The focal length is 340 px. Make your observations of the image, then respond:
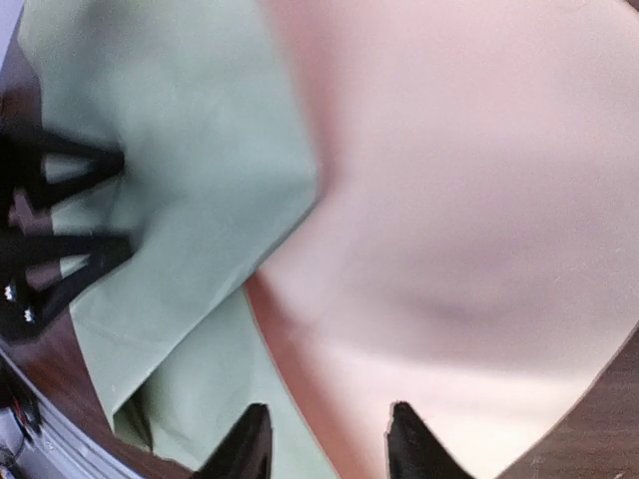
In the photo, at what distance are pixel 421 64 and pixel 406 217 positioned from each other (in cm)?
7.2

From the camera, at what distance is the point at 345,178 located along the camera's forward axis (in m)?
0.151

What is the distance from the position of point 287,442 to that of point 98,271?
0.132 meters

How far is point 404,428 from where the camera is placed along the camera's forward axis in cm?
8.1

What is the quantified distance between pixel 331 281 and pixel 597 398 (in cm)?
14.5

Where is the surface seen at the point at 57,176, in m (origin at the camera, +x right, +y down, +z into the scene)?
(-0.172, -0.040, 0.169)

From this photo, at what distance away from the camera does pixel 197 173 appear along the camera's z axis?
161 millimetres

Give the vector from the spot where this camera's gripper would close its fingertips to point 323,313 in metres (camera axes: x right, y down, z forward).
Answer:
(-0.002, -0.019, 0.063)

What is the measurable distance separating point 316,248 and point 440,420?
10.2 centimetres

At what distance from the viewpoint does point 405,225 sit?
14.3cm

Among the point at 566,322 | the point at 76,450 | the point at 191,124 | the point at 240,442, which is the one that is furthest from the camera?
the point at 76,450

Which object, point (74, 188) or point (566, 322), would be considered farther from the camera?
point (74, 188)

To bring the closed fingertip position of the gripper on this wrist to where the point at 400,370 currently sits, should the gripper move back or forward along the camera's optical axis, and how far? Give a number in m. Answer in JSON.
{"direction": "forward", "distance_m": 0.052}

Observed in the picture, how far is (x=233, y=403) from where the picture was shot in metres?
0.168

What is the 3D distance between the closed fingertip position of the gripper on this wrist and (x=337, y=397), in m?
0.067

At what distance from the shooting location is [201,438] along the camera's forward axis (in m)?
0.176

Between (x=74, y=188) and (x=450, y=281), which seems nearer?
(x=450, y=281)

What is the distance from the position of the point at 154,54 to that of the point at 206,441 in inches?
9.27

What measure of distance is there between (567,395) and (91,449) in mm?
403

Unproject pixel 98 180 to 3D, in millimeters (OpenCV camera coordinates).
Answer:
(-139, -35, 174)

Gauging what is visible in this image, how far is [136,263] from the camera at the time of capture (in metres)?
0.163

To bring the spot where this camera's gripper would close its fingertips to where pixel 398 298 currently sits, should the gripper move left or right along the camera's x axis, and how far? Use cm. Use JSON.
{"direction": "right", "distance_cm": 3.1}

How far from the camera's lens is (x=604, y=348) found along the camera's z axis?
11.2 centimetres

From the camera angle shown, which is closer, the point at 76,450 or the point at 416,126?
the point at 416,126

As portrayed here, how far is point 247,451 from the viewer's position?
0.234 feet

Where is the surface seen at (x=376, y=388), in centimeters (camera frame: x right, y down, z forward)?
(2.5, 7.1, 14.8)

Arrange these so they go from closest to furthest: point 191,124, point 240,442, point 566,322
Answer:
point 240,442
point 566,322
point 191,124
